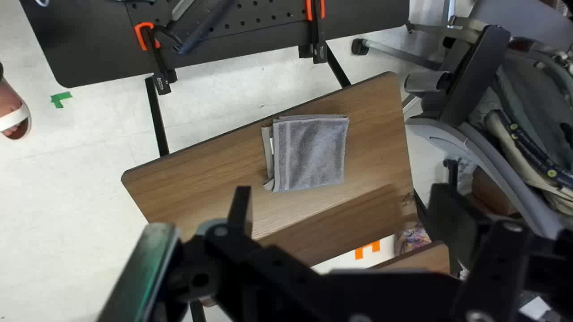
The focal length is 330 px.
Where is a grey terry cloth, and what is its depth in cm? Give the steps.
Location: (309, 135)
Edge pixels: (265, 154), (344, 151)
Apparent size = sqrt((344 - 265)^2 + (154 - 151)^2) = 79 px
Physical size: about 18.3 cm
Distance = focal length * physical size / apparent size = 330 * 18.3 / 79 = 76.4 cm
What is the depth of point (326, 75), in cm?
143.0
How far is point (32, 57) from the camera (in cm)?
116.9
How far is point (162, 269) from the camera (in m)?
0.094
